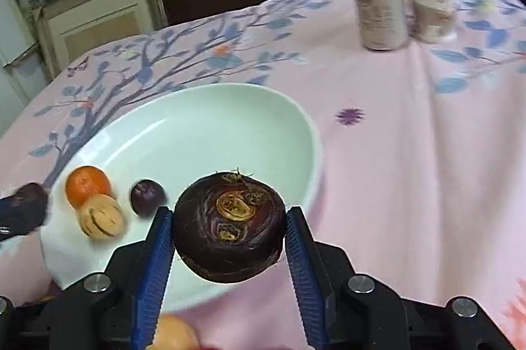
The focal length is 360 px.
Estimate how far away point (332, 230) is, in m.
0.240
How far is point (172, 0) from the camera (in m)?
1.222
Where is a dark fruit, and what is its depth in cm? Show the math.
Pixel: (146, 195)
Endpoints: (134, 210), (159, 184)
Size in the image = √((159 - 134)² + (210 - 184)²) = 36 px
Actual size ≈ 3.1 cm
Distance from the camera = focal length · actual size / size in the image = 360 · 3.1 / 36 = 31.0 cm
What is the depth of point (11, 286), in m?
0.281
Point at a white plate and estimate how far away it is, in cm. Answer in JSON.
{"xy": [194, 132], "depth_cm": 37.0}
